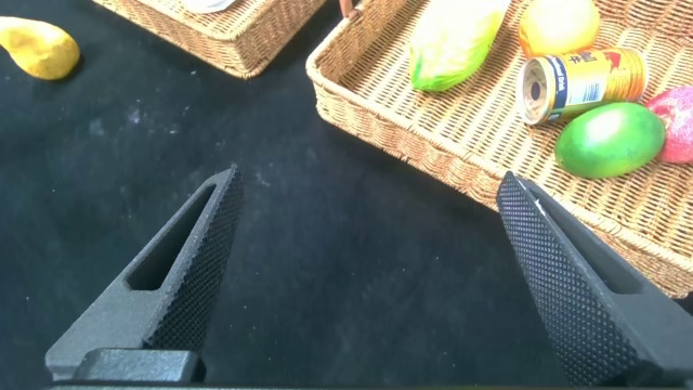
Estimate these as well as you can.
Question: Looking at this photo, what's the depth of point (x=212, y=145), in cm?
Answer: about 41.5 cm

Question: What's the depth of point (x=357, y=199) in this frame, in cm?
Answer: about 36.9 cm

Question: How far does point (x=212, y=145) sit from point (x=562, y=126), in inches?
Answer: about 15.4 in

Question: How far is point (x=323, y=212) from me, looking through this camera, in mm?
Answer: about 366 mm

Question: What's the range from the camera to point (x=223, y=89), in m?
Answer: about 0.450 m

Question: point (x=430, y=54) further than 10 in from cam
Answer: yes

